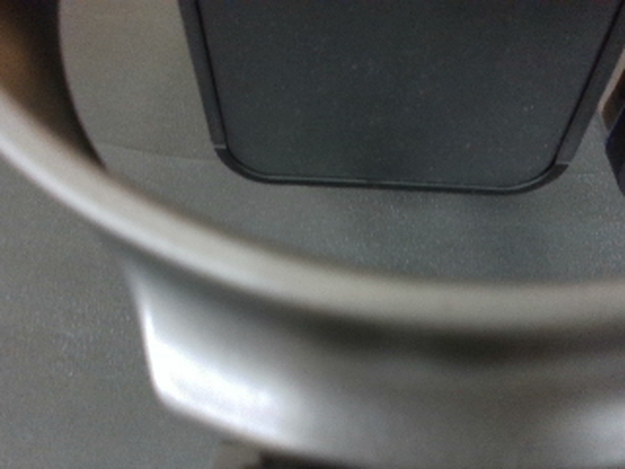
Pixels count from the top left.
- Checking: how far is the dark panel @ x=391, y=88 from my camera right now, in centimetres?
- ~18.0 cm
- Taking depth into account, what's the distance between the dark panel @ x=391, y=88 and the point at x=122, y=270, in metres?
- ~0.200 m
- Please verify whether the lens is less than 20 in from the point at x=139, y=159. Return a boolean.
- True
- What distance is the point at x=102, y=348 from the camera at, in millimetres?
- ~293 mm
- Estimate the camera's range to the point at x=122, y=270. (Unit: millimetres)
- ~320 mm
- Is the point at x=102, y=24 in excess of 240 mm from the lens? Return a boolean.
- True
